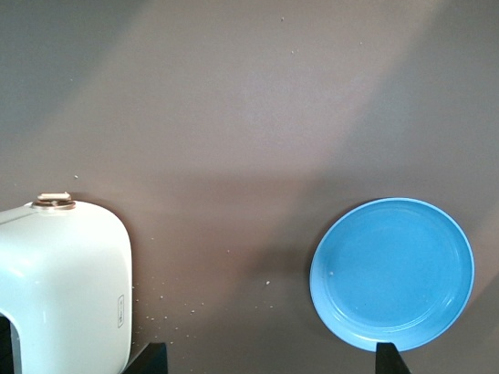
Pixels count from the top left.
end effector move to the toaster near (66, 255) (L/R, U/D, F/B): 18.8cm left, 1.6cm up, 14.1cm forward.
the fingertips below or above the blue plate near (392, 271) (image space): Below.
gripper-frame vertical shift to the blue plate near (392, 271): 3.2cm down.
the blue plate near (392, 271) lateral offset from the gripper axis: 13.3cm right.
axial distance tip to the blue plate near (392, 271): 27.9cm.
